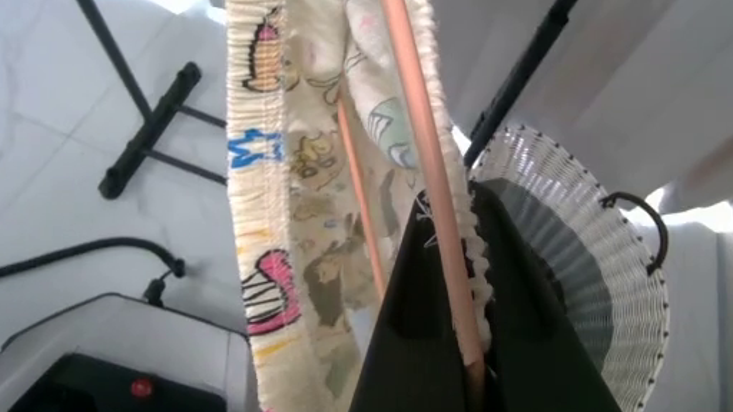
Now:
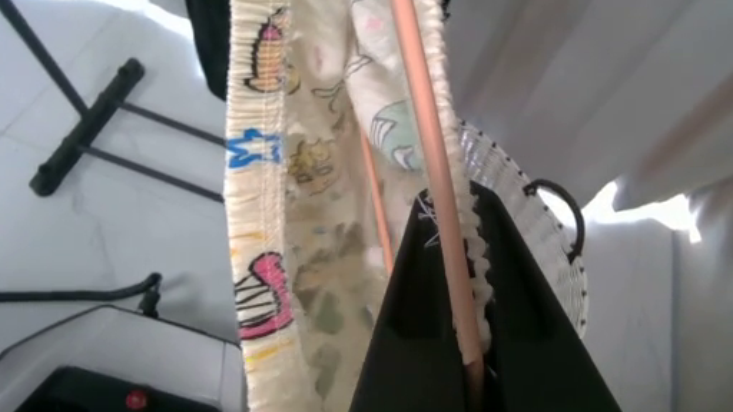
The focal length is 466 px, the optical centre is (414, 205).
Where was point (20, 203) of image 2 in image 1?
[89, 206]
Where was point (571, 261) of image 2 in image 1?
[650, 272]
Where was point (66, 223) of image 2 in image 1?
[133, 226]
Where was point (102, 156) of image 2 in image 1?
[163, 159]
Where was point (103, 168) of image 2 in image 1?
[165, 170]
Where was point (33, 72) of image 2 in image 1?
[95, 75]
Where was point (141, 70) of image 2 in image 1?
[198, 74]
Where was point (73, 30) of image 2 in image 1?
[131, 33]
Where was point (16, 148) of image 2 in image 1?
[82, 151]
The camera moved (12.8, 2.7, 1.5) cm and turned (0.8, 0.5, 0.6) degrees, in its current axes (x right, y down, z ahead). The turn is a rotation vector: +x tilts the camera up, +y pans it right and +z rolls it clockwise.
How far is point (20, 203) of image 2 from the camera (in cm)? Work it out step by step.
In image 1: (89, 206)
Lens distortion: too large to triangulate
Depth by eye: about 101.0 cm
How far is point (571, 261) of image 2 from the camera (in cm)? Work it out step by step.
In image 1: (650, 272)
Lens distortion: small
Without the rotation = (650, 272) rotated by (-0.8, -0.5, -0.6) degrees = (646, 276)
Shift in x = 646 - 571 = 75 px
Pixels from centre = 646 - 414 = 232 px
Depth = (focal length * move right - pixels from centre * move ahead) / shift = (466 * 12.8 - 232 * 1.5) / 75 = (5964.8 - 348) / 75 = 5616.8 / 75 = 74.9 cm
